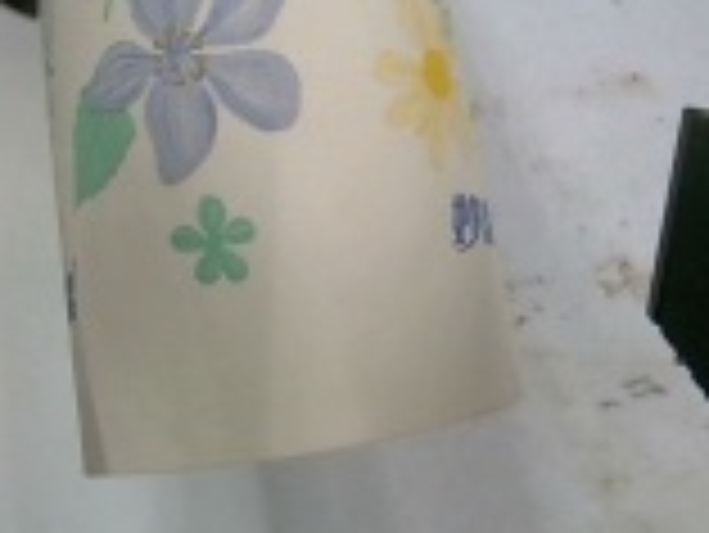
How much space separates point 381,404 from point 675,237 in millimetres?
37

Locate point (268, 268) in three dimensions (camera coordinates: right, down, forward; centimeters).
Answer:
(-0.8, 0.0, 8.9)

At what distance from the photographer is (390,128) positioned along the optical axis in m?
0.094

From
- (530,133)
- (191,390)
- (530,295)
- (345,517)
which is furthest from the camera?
(530,133)

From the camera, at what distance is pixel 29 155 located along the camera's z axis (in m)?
0.269

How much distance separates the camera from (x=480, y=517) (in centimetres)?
20.8

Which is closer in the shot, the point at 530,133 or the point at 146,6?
the point at 146,6

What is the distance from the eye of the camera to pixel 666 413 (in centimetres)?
22.7

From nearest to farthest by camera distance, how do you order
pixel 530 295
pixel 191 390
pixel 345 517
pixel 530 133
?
pixel 191 390 < pixel 345 517 < pixel 530 295 < pixel 530 133

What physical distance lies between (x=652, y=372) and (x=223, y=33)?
16.9cm

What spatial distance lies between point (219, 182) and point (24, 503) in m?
0.140

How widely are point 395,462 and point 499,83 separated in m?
0.131

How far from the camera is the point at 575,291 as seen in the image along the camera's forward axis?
0.248m

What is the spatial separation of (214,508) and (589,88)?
168mm

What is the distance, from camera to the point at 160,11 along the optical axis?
0.304 feet

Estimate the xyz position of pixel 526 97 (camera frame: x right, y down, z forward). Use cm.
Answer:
(4.9, -5.0, 29.4)

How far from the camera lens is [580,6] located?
0.323 meters

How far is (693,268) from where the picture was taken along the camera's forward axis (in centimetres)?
10.6

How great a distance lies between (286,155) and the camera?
0.090 meters

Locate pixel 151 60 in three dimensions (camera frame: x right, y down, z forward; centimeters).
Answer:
(-2.0, -2.0, 9.2)

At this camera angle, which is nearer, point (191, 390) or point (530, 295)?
point (191, 390)

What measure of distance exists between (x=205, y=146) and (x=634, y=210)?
19.6 cm
